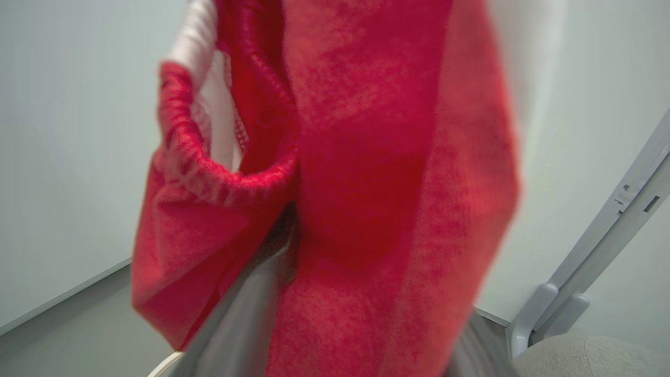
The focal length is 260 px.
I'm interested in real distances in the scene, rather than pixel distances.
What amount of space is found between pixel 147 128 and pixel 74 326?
1.530 feet

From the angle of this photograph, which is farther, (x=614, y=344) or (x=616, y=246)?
(x=616, y=246)

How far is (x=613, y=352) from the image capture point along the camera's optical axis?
317mm

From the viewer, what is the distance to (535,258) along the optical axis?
1.880 ft

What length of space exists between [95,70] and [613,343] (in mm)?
932

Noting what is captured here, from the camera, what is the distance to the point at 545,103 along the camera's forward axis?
47.7 cm

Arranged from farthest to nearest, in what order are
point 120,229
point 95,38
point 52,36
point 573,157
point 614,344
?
point 120,229 > point 573,157 > point 95,38 > point 52,36 > point 614,344

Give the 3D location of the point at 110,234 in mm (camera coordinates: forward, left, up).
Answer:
(567, 509, -106)

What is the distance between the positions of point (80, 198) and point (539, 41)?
3.031 feet

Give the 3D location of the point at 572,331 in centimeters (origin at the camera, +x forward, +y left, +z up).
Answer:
(58.3, -56.8, -34.1)

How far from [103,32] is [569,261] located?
1.03m

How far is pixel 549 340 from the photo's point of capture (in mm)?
391

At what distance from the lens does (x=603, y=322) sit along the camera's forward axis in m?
0.55

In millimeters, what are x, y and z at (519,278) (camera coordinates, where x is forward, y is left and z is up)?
(602, -444, -217)

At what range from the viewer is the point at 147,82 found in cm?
52.1

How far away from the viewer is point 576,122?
46.5cm

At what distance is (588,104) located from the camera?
44.9cm

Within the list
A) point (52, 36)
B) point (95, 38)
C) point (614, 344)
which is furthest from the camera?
point (95, 38)

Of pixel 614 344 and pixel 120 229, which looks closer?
pixel 614 344

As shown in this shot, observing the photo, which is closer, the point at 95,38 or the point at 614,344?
the point at 614,344

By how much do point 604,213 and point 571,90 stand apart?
0.844 feet

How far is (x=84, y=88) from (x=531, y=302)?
103.4 cm

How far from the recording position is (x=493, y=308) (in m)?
0.65
